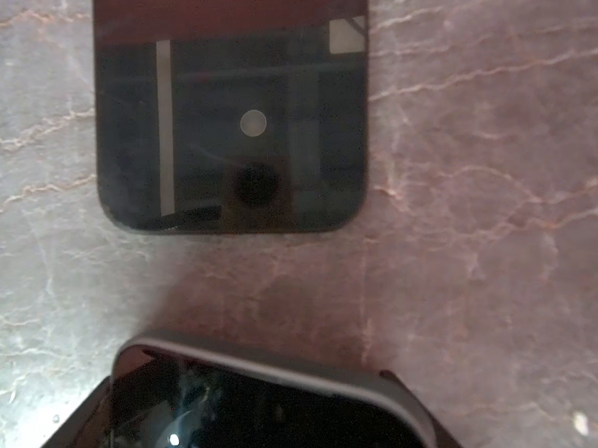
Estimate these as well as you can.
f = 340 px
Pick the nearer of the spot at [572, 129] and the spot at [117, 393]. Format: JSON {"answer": "spot at [117, 393]"}
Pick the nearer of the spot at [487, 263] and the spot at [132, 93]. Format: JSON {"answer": "spot at [132, 93]"}
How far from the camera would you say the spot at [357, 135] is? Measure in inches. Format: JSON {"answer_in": 3.6}
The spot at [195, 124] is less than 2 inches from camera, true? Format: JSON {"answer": false}
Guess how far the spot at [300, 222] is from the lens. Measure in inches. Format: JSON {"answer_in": 3.6}
